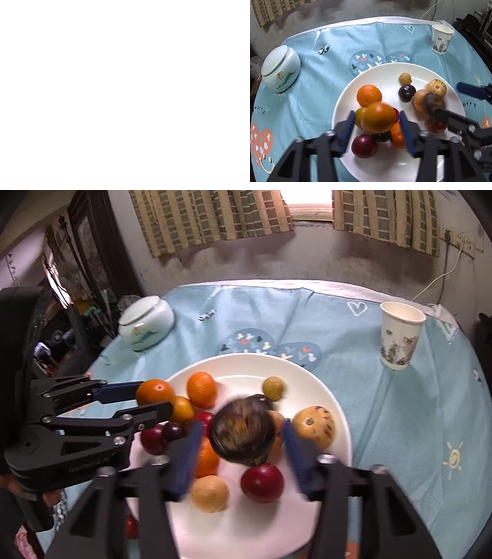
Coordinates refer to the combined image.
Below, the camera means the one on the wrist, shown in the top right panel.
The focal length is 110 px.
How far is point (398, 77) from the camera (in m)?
0.234
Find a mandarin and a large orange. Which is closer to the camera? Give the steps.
Mandarin: at (369, 95), depth ~ 18.0 cm
Large orange: at (378, 118), depth ~ 10.4 cm
Compare the depths: 10.4 < 18.0
Answer: large orange
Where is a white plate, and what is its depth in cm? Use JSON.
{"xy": [385, 176], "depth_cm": 13.0}
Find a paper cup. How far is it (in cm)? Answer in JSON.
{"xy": [441, 39], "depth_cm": 25.8}
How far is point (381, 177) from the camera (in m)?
0.127
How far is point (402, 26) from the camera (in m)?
0.371
